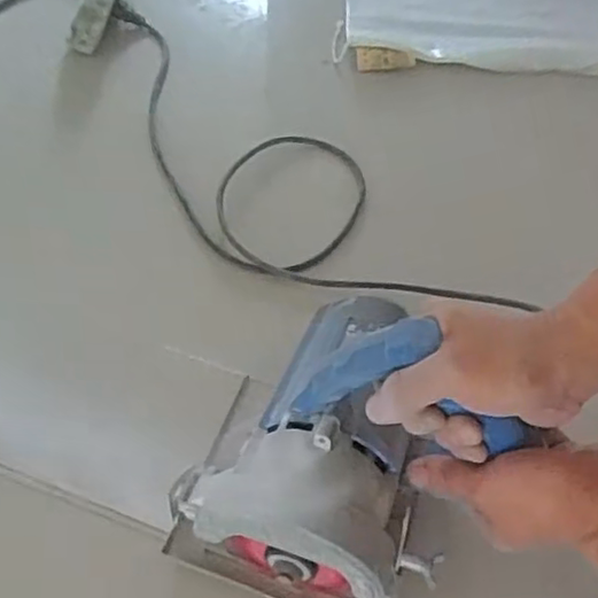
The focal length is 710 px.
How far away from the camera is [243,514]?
16.43 inches

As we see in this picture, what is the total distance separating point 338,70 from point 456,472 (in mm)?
551

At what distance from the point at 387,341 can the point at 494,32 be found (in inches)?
25.79

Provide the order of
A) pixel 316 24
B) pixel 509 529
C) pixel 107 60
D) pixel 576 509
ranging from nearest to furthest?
pixel 576 509 → pixel 509 529 → pixel 107 60 → pixel 316 24

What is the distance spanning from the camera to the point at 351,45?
32.17 inches

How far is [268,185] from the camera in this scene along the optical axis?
70.7 cm

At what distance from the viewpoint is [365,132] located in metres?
0.802

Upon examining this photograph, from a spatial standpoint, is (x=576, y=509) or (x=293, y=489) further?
(x=293, y=489)

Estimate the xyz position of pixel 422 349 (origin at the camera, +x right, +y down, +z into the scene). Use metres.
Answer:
(0.069, 0.028, 0.391)

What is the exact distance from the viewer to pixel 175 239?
2.102ft

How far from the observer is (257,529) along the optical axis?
16.16 inches

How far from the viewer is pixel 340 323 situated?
0.518 m

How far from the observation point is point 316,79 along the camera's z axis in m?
0.832

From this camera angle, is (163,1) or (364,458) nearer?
(364,458)

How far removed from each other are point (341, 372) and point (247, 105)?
1.567ft

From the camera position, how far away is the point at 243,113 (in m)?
0.804

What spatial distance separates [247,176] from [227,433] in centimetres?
27.7

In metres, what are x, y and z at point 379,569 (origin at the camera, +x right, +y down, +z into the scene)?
(0.047, 0.158, 0.414)

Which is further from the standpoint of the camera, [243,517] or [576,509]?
[243,517]

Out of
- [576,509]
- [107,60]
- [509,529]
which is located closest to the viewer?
[576,509]

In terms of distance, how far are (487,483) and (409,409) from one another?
0.069 meters

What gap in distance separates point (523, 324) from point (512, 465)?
0.084m

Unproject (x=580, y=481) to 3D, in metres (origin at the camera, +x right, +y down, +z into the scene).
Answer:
(0.152, 0.099, 0.381)
